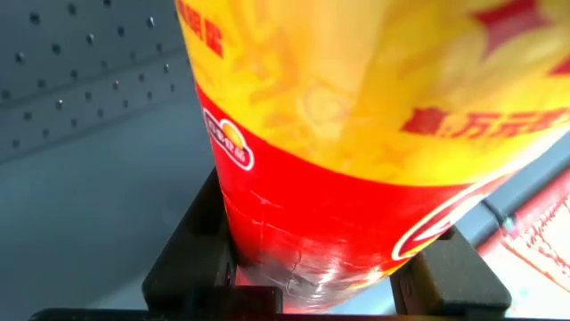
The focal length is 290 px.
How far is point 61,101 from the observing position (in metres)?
0.24

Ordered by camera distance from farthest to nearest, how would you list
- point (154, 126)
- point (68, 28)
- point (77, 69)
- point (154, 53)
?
point (154, 126), point (154, 53), point (77, 69), point (68, 28)

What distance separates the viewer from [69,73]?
22.4 centimetres

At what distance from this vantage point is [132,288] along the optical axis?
215 mm

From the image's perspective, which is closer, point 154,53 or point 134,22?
point 134,22

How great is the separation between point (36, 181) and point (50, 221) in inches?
1.69

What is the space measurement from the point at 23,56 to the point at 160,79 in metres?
0.10

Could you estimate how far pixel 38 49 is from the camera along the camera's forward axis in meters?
0.20

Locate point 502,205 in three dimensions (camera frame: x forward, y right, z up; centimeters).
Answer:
(28.2, 20.9, -3.7)

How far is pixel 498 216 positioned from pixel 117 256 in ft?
1.10

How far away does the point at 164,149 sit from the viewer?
0.28 metres

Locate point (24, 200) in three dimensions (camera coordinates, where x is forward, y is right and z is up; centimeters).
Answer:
(24.3, -21.6, -2.8)

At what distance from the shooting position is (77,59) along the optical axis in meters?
0.22

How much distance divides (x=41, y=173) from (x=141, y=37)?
148mm

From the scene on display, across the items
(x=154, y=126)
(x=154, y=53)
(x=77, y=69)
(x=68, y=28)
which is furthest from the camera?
(x=154, y=126)

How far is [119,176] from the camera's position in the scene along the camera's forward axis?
0.26 m

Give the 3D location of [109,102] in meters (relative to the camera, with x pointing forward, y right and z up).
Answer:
(0.264, -0.159, 0.057)

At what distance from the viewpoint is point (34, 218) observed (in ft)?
0.77

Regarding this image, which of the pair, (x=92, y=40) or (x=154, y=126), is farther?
(x=154, y=126)

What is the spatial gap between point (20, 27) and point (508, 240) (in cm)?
41.0

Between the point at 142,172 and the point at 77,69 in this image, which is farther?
the point at 142,172

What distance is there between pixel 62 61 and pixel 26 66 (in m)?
0.02

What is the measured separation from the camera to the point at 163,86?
0.29 meters
